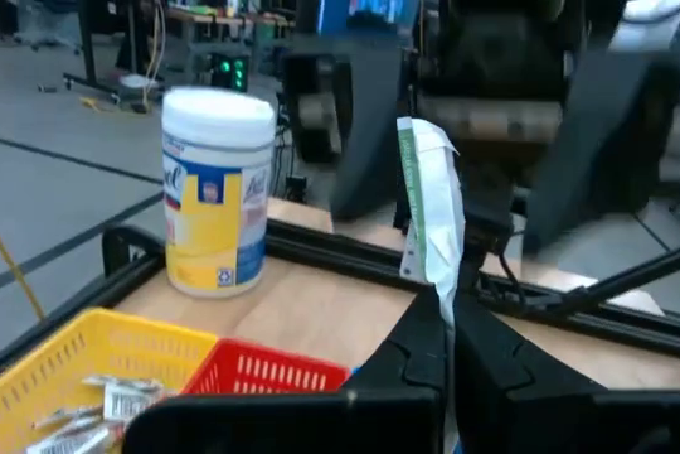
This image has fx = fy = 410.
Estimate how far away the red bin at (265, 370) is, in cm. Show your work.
Real size ≈ 10.8 cm
Opposite edges: (200, 366), (341, 366)
Size in the image = 341 - 200 = 141 px
Distance = focal length × real size / size in the image = 410 × 10.8 / 141 = 31.4 cm
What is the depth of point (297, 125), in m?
0.188
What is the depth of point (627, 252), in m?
3.137
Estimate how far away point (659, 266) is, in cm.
51.3
